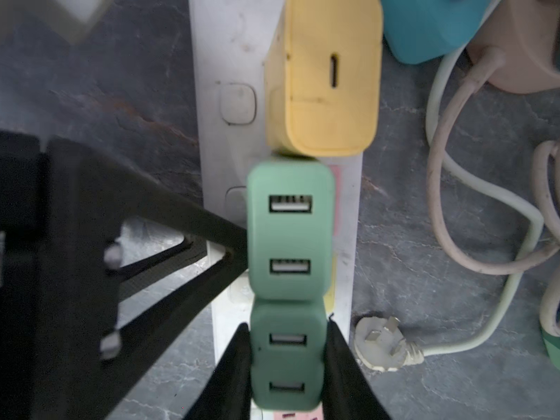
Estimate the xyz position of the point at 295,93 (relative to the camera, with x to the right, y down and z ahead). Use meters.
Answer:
(0.004, -0.028, 0.061)

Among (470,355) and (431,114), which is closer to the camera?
(431,114)

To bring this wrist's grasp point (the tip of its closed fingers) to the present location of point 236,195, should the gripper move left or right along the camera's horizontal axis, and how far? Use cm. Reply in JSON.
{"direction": "left", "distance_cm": 2.2}

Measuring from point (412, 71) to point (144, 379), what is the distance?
25.4cm

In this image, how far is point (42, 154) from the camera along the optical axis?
0.053 m

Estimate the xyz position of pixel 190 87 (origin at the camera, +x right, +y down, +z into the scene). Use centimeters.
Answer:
(-4.8, -6.1, 12.6)

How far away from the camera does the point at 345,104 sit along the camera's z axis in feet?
0.206

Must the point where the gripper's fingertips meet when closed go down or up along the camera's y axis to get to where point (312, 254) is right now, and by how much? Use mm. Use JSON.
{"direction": "up", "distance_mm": 37}

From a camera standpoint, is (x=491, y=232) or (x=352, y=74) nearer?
(x=352, y=74)

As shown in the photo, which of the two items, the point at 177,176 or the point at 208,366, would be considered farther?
the point at 208,366

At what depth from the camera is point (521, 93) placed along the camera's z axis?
5.66 inches

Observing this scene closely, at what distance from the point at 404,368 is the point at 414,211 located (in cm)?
12.1

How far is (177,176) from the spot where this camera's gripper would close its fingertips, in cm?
9.8

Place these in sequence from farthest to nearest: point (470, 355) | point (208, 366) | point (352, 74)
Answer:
1. point (470, 355)
2. point (208, 366)
3. point (352, 74)

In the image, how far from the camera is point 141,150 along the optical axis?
0.130 metres

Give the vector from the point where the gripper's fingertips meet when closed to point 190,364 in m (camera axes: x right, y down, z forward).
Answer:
(-0.063, 0.051, 0.069)

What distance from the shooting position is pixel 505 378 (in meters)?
0.206

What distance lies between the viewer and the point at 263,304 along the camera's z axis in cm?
7.6

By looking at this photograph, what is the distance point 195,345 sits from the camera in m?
0.162

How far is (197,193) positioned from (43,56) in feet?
0.310

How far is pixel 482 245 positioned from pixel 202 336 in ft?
0.685

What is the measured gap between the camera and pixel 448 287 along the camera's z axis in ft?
0.579

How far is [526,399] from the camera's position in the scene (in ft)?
0.710

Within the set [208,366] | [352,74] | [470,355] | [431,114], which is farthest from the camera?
[470,355]

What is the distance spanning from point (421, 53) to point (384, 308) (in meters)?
0.153

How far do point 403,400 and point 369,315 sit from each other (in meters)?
0.087

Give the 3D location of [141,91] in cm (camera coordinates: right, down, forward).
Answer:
(-7.3, -5.8, 12.4)
